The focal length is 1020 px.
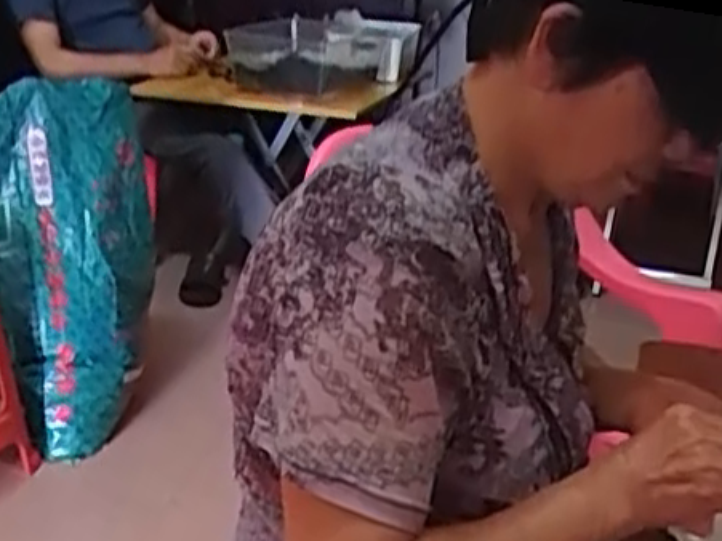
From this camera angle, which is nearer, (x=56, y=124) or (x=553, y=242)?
(x=553, y=242)

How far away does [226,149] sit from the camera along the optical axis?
2139 millimetres

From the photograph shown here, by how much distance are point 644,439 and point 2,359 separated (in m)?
1.232

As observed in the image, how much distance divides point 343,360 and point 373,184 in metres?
0.118

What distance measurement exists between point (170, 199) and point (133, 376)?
0.796m

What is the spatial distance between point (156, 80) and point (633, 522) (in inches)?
77.22

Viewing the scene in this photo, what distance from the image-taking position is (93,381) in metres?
1.698

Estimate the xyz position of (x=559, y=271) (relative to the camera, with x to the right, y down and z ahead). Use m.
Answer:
(0.149, 0.001, 0.763)

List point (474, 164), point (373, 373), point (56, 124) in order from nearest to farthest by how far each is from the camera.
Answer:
point (373, 373), point (474, 164), point (56, 124)

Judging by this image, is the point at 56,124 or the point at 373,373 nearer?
the point at 373,373

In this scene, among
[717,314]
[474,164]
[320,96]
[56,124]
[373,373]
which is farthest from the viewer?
[320,96]

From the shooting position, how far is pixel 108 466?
6.101ft

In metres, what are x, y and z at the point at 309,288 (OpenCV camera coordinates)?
(-0.032, 0.012, 0.644)

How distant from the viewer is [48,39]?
2.258m

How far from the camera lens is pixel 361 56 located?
2095 millimetres

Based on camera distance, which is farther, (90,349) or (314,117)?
(314,117)

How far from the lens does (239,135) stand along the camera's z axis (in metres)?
2.170

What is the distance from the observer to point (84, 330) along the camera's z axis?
1.699m

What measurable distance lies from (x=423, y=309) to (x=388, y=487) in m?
0.112

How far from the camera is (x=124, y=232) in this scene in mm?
1724

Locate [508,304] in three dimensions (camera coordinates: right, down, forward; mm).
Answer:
(102, 24, 705)

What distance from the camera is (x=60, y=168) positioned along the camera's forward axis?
1678 mm

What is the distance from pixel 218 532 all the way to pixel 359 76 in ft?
3.067
